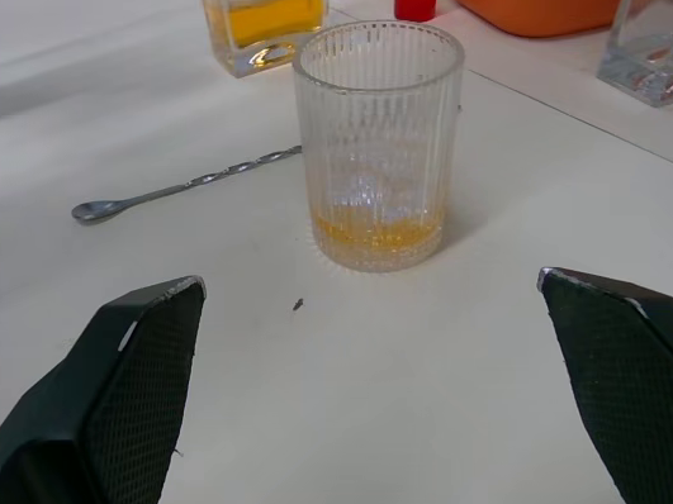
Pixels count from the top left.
Depth estimate for the surface at column 195, row 60, please. (Unit: mm)
Answer: about 418 millimetres
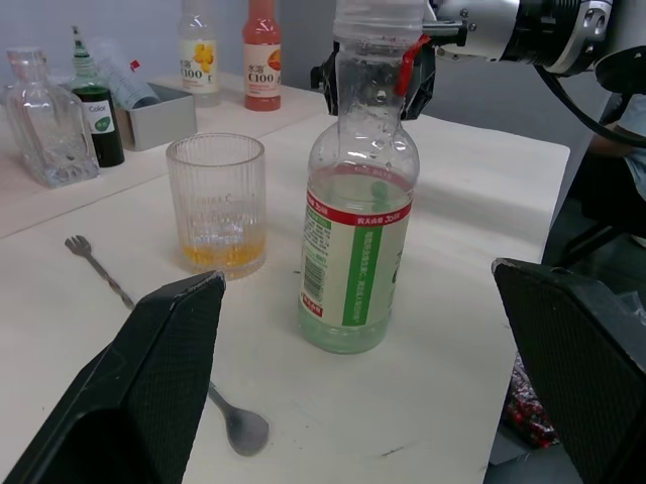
Depth estimate for the surface at column 526, row 189, please. (Unit: mm)
Answer: about 484 millimetres
